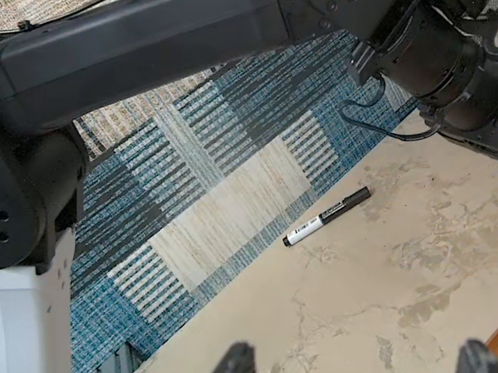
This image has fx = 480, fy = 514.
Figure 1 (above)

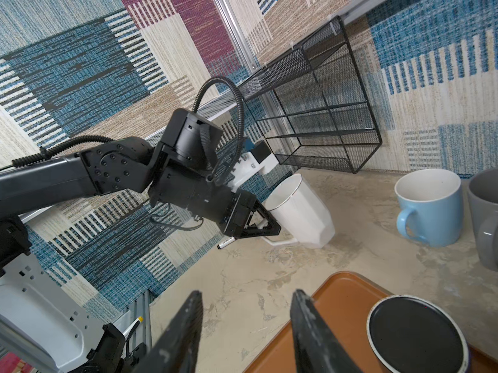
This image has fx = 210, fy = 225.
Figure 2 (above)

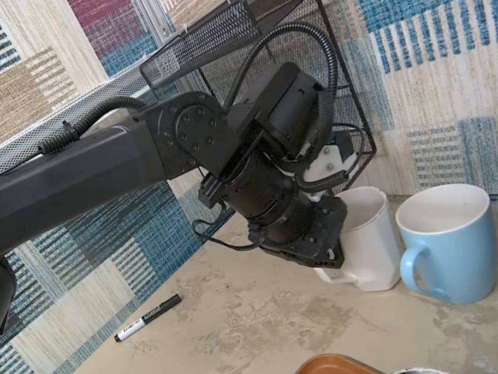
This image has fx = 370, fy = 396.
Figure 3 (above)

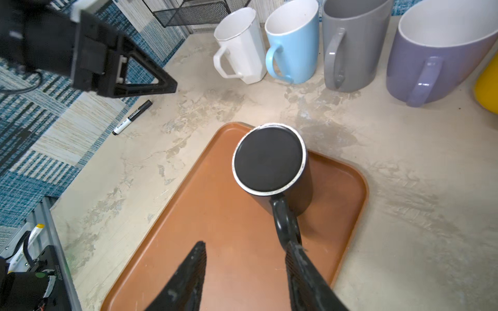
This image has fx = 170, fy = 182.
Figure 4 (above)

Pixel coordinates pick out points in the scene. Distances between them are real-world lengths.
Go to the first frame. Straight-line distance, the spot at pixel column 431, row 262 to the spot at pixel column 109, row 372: 51 centimetres.
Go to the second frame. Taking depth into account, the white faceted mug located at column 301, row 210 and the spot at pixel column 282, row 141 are 58 centimetres apart.
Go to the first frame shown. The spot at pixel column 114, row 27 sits 29 centimetres from the camera.
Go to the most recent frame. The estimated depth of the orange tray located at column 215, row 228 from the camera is 27 centimetres.
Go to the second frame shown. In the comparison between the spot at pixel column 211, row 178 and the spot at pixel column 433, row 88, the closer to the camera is the spot at pixel column 211, row 178.
